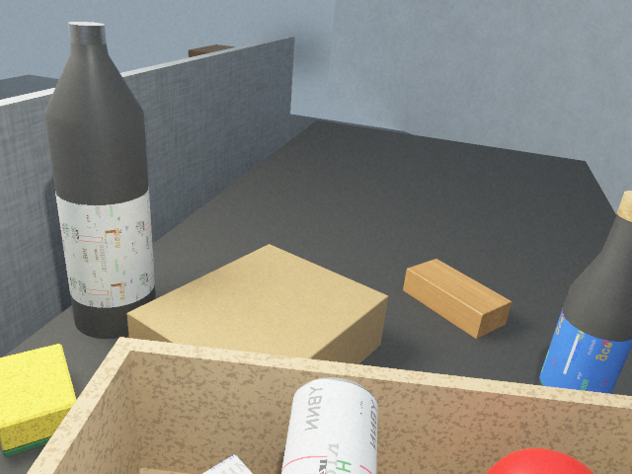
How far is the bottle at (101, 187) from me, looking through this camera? 49.4 centimetres.
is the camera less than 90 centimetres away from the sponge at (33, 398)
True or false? True.
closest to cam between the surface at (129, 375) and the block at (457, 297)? The surface at (129, 375).
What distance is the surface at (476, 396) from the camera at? 36.6 centimetres.
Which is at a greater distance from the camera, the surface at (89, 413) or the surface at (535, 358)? The surface at (535, 358).
